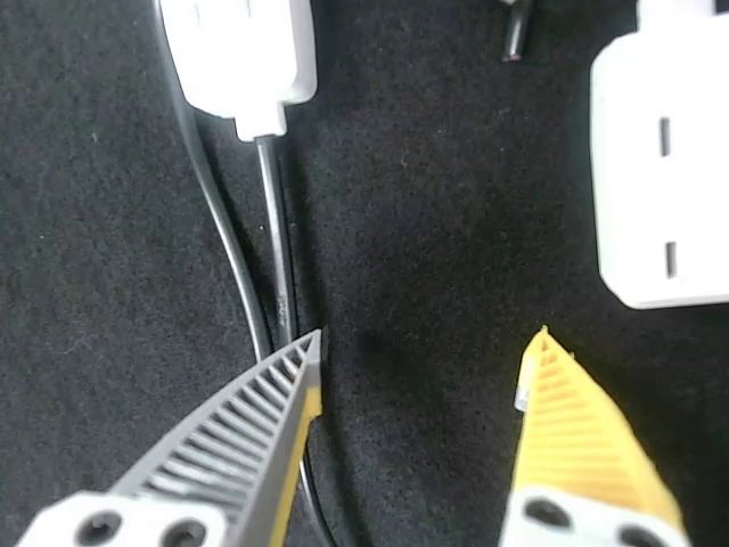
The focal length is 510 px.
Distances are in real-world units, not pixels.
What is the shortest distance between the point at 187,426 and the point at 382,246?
0.059 meters

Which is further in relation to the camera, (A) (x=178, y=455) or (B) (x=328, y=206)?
(B) (x=328, y=206)

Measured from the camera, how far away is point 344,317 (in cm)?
12.9

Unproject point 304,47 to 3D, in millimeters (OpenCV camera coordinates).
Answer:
(-13, -49, 112)

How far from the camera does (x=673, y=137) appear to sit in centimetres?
9.6

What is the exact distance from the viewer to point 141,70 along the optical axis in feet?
0.443

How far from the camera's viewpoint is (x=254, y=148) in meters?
0.129

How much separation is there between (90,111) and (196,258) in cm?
5.0

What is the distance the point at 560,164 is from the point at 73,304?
0.446 feet

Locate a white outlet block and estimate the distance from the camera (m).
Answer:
(672,171), 0.096 m

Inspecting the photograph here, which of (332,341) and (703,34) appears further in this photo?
(332,341)

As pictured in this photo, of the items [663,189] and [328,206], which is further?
[328,206]

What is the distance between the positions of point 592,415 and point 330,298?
2.52 inches

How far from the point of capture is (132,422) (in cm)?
14.9

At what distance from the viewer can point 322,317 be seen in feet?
0.427

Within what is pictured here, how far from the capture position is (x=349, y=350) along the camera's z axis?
0.425ft

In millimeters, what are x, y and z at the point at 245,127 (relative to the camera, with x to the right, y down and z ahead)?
(-28, -35, 120)

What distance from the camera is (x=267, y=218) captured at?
13.1 centimetres
